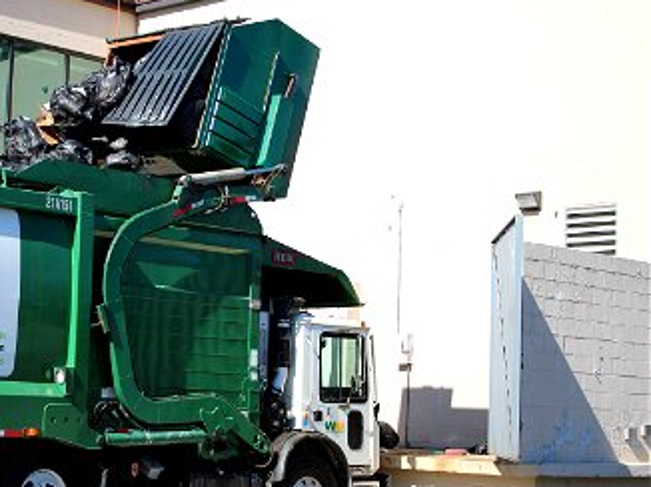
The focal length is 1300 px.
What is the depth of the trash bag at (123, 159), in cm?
1227.0
